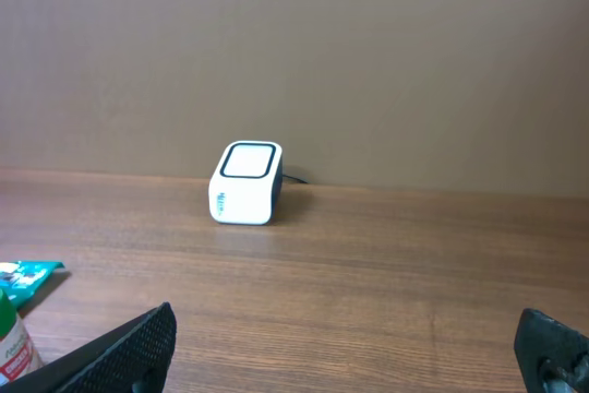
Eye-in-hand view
- To get the glossy green glove packet at (25, 274) sharp after focusing on the can at (20, 360), would the focus have to move closer in?
[a] yes
[b] no
- [b] no
- For the can at (20, 360) to stay on its side of the gripper but get farther away, must it move right or left in the camera's view?
[a] right
[b] left
- [b] left
- Sliding the can at (20, 360) straight sideways out of the frame, which way is the longer trip, left or right?
[a] left
[b] right
- [b] right
